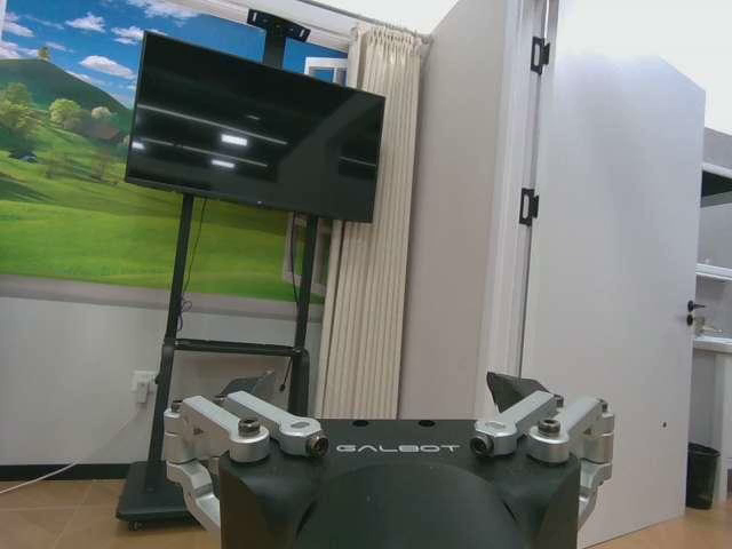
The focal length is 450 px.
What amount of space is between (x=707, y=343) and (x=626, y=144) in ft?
3.95

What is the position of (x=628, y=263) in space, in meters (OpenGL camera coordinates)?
(1.067, 0.055, -1.774)

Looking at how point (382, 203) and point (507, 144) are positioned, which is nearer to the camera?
point (507, 144)

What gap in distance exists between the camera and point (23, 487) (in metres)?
1.63

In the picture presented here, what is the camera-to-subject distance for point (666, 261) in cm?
192.6

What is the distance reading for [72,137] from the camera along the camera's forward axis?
175.5cm

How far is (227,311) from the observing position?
6.331 feet

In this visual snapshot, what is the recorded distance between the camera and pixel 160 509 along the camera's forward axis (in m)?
1.43

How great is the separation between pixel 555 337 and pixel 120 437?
67.82 inches

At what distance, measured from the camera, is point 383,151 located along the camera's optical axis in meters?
2.02

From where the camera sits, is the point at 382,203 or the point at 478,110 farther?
the point at 382,203

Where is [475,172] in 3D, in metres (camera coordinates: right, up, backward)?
(0.423, 0.392, -1.661)

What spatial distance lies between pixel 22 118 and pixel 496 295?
6.192ft

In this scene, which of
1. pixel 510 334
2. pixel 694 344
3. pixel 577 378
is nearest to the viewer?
pixel 510 334

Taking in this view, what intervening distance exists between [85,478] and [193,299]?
0.81 meters

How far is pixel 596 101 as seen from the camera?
5.462ft

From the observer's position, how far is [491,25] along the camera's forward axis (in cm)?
165.0

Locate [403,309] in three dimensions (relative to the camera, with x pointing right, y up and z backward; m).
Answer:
(0.192, -0.147, -2.059)

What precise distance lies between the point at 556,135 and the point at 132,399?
191.3 cm

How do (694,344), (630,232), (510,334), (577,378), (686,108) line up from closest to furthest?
(510,334)
(577,378)
(630,232)
(686,108)
(694,344)

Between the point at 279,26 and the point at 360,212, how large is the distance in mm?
889

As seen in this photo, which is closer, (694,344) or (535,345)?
(535,345)

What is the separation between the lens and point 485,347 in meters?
1.47
